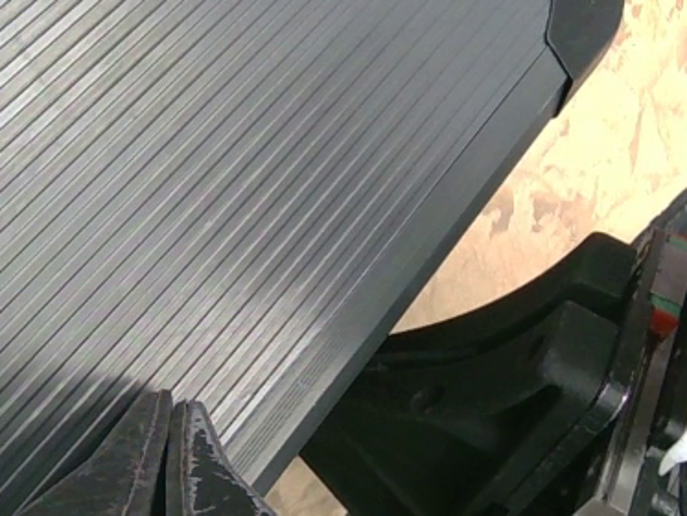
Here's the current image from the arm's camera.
Could you estimate how far pixel (61, 469) is from the camera? No need to be exact. Use a full sentence.
The depth of pixel (61, 469) is 14 cm.
Pixel (107, 50) and pixel (61, 469): distance? No need to be exact. Use a full sentence.
The direct distance between pixel (107, 50) and pixel (61, 469) works out to 8 cm.
Are the camera and pixel (570, 406) separated by more than 9 cm? Yes or no?
Yes
How far from the camera would you say pixel (102, 301) is? No need to be exact. Use a full sentence.
From where the picture was taken, pixel (102, 301) is about 14 cm away.
Pixel (107, 50) or pixel (151, 513): which one is nearer the camera? Use a full sentence.
Of pixel (107, 50) and pixel (151, 513), nearest the camera position is pixel (151, 513).
Range to pixel (457, 234)? No need to be exact. Use a full sentence.
From the viewpoint of this photo, pixel (457, 234) is 21 cm away.
How far into the scene is pixel (0, 179), counting from the camera? No need to be exact. Use a full sentence.
The distance between the lens and pixel (0, 179) is 13 cm.
Estimate the real-world distance between pixel (457, 234) and pixel (151, 513). No need to be exact. Use a full sentence.
The estimated distance from pixel (151, 513) to pixel (457, 234) is 13 cm.
